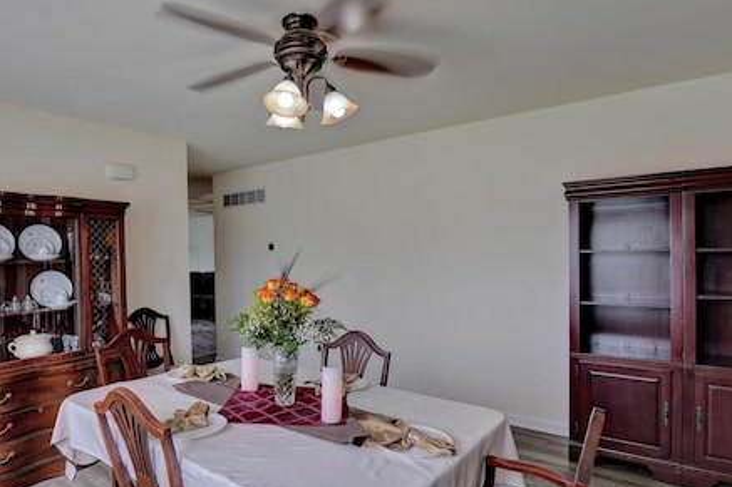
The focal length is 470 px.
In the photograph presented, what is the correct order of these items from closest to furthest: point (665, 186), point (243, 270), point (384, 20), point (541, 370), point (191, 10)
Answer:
point (191, 10), point (384, 20), point (665, 186), point (541, 370), point (243, 270)

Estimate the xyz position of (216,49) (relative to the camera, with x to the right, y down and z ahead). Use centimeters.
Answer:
(-83, -107, 258)

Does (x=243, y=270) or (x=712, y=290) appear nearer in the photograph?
(x=712, y=290)

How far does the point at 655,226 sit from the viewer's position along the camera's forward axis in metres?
3.43

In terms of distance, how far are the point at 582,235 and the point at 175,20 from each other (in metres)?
2.97

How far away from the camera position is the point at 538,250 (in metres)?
3.85

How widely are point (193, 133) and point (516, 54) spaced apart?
2.84 metres

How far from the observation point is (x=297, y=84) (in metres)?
2.18

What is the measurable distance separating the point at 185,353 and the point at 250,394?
2423 mm

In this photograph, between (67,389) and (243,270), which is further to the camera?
(243,270)

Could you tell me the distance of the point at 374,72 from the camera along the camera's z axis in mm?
2216

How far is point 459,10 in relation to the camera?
7.50 feet

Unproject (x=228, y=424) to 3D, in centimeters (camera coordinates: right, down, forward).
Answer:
(-59, 77, 192)

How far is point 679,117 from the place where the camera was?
3377 millimetres

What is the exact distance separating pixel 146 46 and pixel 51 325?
2141mm

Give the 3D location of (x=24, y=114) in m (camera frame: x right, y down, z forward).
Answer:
(-2.58, -0.97, 3.43)

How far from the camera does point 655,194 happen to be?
312cm

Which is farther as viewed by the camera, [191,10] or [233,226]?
[233,226]

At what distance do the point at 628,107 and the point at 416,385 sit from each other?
2899mm

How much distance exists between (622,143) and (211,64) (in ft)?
9.64

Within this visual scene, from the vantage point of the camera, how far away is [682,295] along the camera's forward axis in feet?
9.84

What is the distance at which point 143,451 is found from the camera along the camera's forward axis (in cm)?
155

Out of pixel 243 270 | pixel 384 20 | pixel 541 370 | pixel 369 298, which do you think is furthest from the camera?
pixel 243 270
